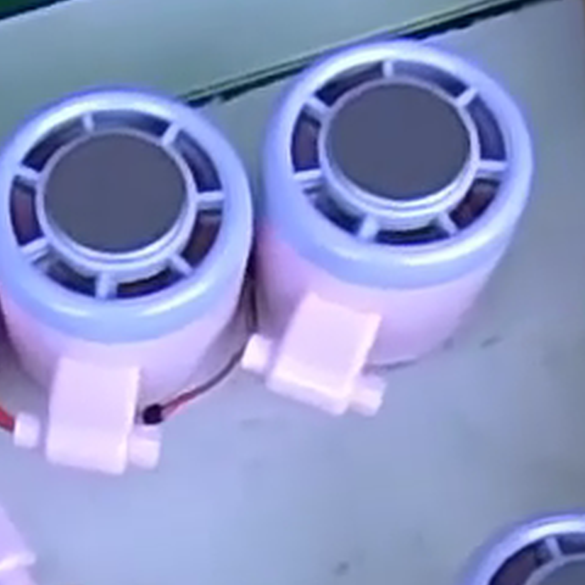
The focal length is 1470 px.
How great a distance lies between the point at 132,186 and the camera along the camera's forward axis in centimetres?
30.4

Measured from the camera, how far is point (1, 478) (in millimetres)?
329

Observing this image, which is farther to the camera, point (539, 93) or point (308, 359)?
point (539, 93)

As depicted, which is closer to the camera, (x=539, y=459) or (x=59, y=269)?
(x=59, y=269)

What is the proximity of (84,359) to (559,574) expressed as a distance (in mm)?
106

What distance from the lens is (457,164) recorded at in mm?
312

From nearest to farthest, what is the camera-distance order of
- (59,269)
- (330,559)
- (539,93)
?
(59,269) → (330,559) → (539,93)

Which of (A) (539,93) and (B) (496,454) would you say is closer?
(B) (496,454)

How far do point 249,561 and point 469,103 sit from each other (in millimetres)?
111

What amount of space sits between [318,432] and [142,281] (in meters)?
0.07

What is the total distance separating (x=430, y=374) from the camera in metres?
0.35

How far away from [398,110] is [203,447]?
0.09 m

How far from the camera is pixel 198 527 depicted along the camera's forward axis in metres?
0.33

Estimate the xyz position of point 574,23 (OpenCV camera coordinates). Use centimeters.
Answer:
(7.1, -6.8, 39.3)

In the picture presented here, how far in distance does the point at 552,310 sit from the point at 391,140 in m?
0.07

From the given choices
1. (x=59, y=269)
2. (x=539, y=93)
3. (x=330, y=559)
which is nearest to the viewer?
(x=59, y=269)

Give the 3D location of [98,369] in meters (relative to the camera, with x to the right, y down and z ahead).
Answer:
(-0.041, 0.016, 0.307)

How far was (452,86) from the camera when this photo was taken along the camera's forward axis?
1.051 ft

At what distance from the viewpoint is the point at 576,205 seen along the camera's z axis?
14.53 inches

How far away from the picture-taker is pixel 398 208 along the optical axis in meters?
0.31

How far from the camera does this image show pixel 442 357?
0.35 meters

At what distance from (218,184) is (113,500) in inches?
3.12

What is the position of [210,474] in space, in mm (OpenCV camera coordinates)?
(-19, 42, 338)
